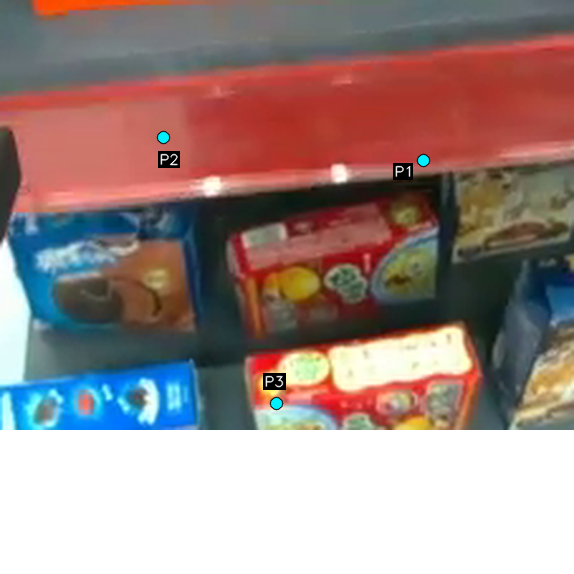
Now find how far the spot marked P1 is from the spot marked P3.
About 31.7 cm apart.
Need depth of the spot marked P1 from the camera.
The camera is 31.0 cm from the spot marked P1.
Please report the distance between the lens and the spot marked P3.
58.1 cm, roughly.
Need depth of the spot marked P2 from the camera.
Around 29.8 cm.
